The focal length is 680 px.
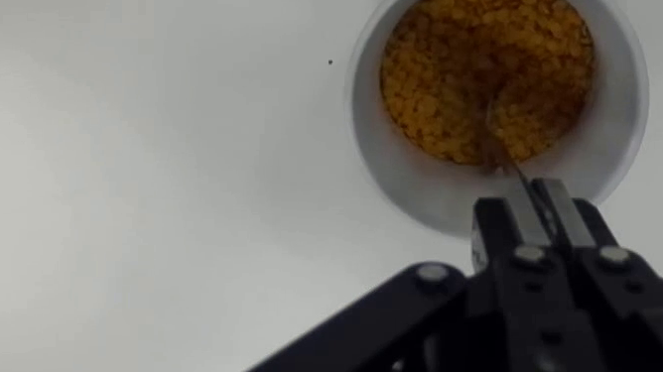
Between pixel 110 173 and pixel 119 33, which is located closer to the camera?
pixel 119 33

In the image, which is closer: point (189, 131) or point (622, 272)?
point (622, 272)

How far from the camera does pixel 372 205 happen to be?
1.063 feet

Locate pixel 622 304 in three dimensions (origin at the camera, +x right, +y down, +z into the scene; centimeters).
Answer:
(4.8, 1.9, 10.9)

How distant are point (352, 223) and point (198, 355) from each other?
115 mm

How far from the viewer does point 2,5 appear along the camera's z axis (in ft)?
1.038

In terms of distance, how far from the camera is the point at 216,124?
0.321 m

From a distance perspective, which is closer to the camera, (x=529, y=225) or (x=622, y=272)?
(x=622, y=272)

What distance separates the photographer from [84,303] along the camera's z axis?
14.63 inches

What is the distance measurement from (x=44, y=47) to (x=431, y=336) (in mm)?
270

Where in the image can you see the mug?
(618,87)

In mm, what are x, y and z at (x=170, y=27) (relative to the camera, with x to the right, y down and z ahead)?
(-71, -71, 307)

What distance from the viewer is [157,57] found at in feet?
1.029

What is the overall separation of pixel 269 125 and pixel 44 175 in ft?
0.381

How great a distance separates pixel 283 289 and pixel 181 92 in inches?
4.31

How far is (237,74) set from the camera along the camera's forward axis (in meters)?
0.310

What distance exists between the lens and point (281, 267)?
1.133 ft

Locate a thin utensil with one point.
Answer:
[508,159]

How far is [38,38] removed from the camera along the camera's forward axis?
320 millimetres
